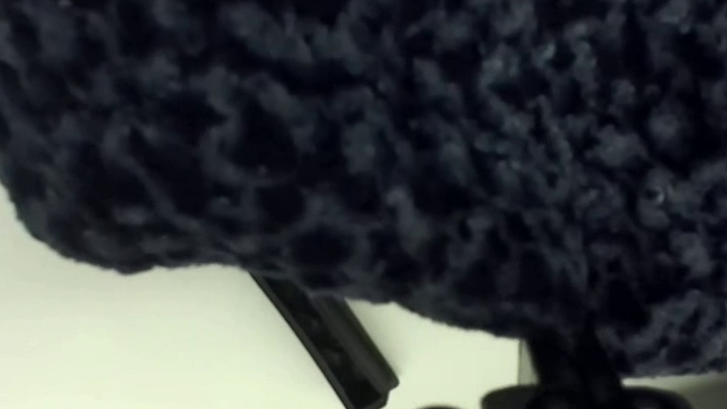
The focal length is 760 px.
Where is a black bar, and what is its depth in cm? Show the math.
Location: (327, 343)
Endpoints: (304, 348), (353, 313)
Span in pixels = sqrt((353 - 304)^2 + (348 - 313)^2) = 60 px
Real span ≈ 2.1 cm
Distance = focal length * real span / span in pixels = 760 * 2.1 / 60 = 26.6 cm
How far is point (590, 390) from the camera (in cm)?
13.3
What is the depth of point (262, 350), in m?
0.264
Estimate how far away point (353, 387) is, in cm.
25.1
